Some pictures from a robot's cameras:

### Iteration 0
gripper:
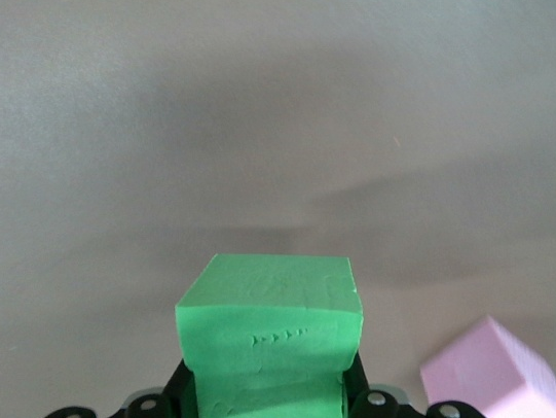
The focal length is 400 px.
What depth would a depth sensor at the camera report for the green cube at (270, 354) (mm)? 131
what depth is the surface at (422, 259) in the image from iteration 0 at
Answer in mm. 243

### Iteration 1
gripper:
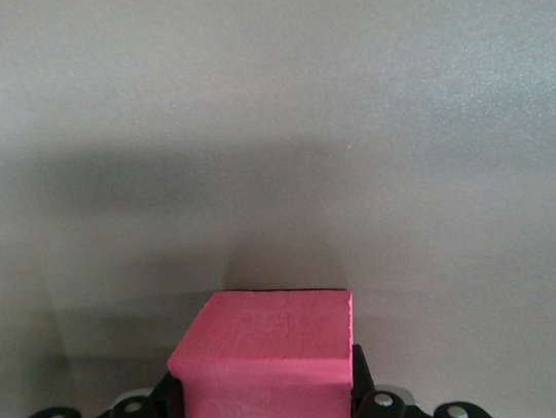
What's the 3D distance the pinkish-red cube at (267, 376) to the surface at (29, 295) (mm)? 146
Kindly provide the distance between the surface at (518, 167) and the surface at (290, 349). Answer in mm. 117
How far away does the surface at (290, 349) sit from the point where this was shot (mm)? 127

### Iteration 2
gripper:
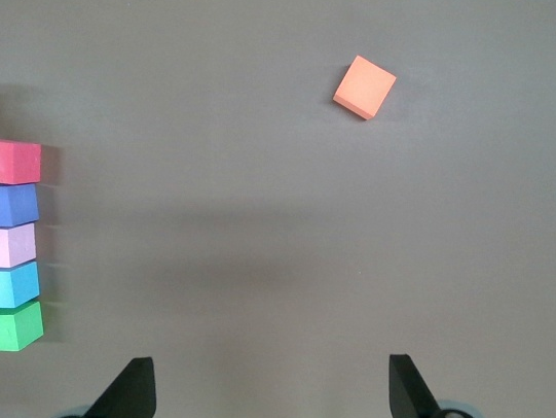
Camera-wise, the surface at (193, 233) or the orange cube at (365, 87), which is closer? orange cube at (365, 87)

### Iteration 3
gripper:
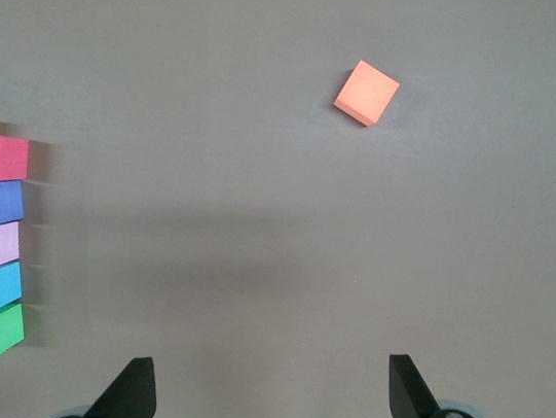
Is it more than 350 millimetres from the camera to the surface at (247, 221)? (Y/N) Y
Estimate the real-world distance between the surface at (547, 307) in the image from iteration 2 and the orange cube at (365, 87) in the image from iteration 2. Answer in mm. 460
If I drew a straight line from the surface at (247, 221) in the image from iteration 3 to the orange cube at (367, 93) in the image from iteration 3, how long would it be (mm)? 257
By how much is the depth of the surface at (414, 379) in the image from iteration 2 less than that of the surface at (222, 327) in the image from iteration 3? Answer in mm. 522
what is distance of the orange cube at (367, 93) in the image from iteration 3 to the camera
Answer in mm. 526
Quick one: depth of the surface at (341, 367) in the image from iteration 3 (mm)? 641
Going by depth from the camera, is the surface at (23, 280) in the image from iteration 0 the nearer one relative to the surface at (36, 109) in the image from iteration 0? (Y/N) N
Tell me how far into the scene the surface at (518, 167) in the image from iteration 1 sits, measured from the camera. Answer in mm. 157
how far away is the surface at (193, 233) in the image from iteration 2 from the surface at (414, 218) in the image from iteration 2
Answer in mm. 352
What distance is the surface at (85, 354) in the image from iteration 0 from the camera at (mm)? 304
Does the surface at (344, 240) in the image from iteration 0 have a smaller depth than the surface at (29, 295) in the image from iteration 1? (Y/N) N
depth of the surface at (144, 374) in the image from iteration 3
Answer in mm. 141
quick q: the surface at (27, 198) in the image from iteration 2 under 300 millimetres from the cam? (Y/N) N
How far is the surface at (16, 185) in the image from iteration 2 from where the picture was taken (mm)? 621
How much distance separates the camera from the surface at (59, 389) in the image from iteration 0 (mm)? 322
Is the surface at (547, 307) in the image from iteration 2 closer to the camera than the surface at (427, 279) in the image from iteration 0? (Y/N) N
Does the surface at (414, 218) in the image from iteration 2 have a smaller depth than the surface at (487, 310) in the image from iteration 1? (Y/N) N
